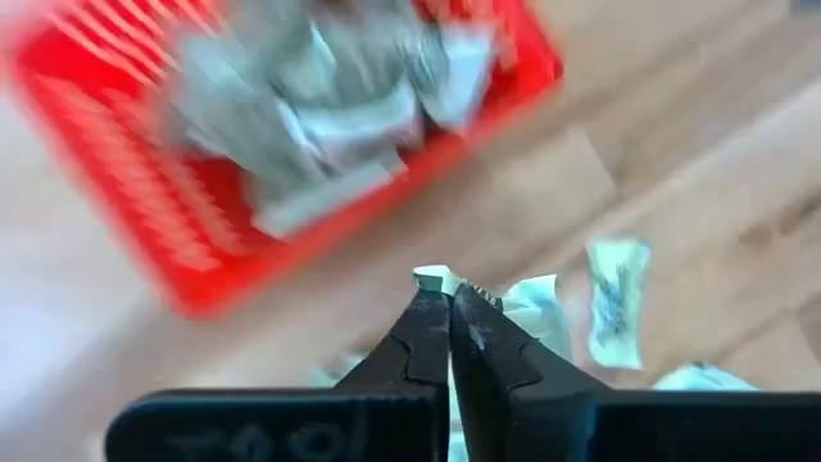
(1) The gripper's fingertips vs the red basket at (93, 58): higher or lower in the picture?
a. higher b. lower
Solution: b.
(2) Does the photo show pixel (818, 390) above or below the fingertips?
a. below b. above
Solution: a.
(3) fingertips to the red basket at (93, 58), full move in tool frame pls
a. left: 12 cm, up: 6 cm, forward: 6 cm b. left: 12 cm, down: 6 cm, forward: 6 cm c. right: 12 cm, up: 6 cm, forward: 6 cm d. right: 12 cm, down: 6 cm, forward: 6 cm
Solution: a.
